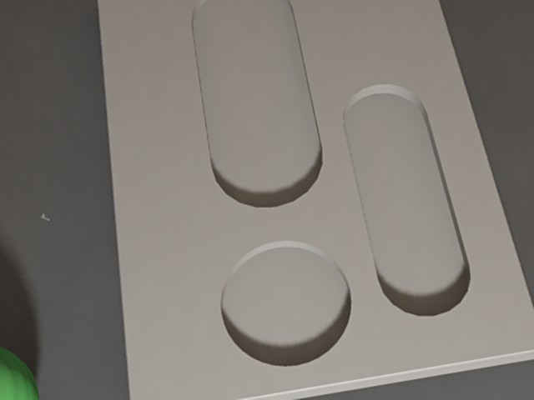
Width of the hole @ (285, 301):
47 millimeters
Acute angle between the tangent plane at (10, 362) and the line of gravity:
25 degrees
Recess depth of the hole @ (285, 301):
6 millimeters
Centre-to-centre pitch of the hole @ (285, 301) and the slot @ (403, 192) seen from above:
61 millimeters
